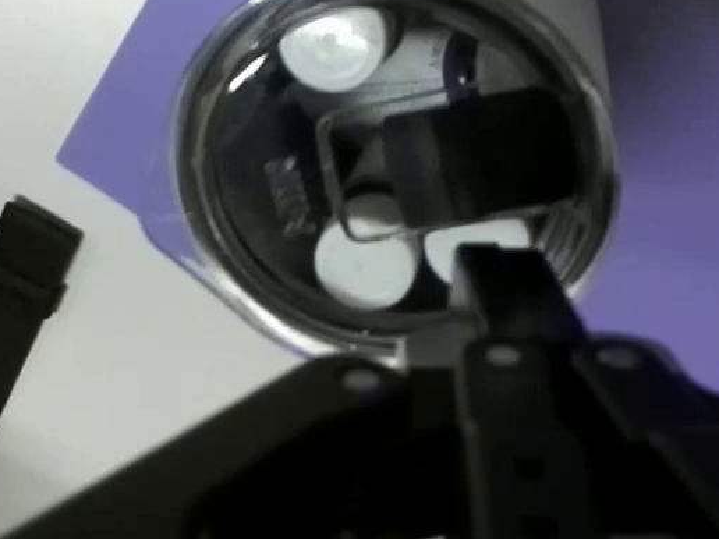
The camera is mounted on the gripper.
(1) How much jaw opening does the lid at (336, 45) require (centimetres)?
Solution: 2.1 centimetres.
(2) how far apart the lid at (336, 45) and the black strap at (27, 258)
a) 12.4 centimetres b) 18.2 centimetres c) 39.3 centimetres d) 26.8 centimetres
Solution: b
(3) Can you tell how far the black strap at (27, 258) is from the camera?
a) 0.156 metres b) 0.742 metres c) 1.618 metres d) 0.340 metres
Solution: d
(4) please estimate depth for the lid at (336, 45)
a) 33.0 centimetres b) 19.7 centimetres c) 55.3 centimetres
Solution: b
